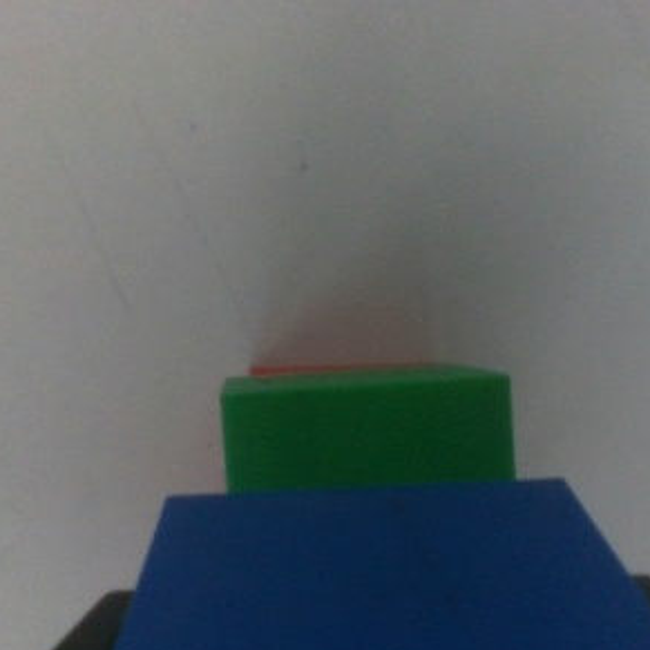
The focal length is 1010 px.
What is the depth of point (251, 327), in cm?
25.8
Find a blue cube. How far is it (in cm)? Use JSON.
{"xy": [398, 648], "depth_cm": 10.3}
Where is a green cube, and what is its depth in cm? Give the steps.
Location: (367, 432)
Edges: (224, 432), (512, 420)
Size in pixels = sqrt((512 - 224)^2 + (432 - 420)^2) = 288 px
True size: about 4.8 cm
Depth = focal length * true size / size in pixels = 1010 * 4.8 / 288 = 16.8 cm
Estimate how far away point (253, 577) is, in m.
0.116
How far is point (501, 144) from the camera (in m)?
0.260
